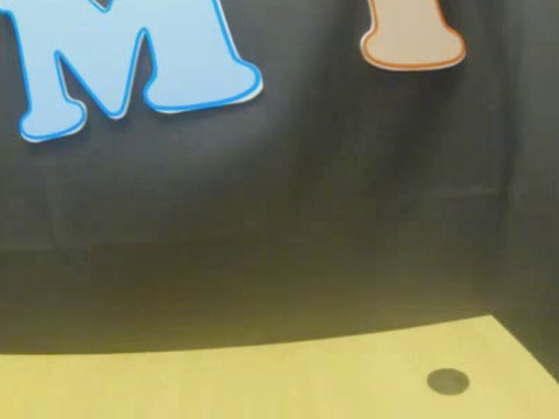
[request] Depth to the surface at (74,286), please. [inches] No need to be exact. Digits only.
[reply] 24
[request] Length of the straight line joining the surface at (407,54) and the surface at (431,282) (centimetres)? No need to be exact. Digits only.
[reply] 34
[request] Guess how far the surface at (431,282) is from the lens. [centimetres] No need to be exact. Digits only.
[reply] 60
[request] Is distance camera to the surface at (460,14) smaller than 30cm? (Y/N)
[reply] N
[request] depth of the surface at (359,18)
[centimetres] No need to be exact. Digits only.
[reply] 52
